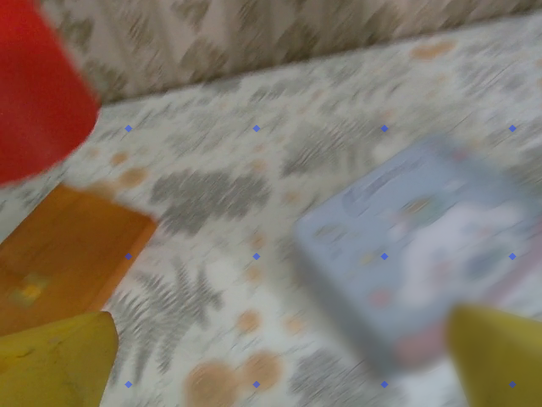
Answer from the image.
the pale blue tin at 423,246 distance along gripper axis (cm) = 12.8
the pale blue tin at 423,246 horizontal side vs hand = right
